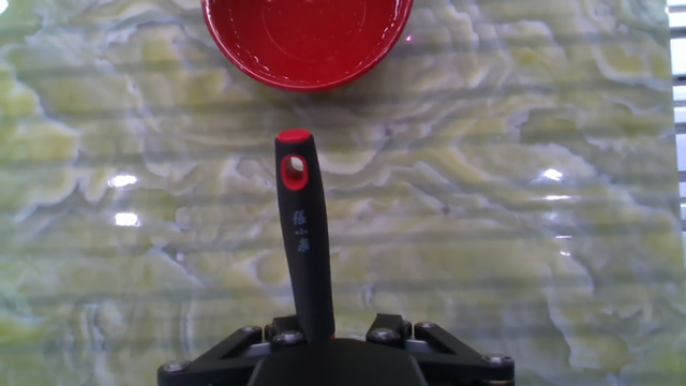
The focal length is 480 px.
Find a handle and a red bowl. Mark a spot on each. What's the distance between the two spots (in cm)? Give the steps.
Handle: at (298, 175), depth ~ 25.3 cm
Red bowl: at (306, 44), depth ~ 41.1 cm
Difference in the image plane ~ 11.6 cm
Depth difference = 41.1 - 25.3 = 15.8 cm
Distance = sqrt(difference in the image plane**2 + depth difference**2) = sqrt(11.6**2 + 15.8**2) = 19.6 cm
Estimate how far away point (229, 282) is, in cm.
41.4
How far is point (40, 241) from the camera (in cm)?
42.5
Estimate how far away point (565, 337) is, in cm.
39.6
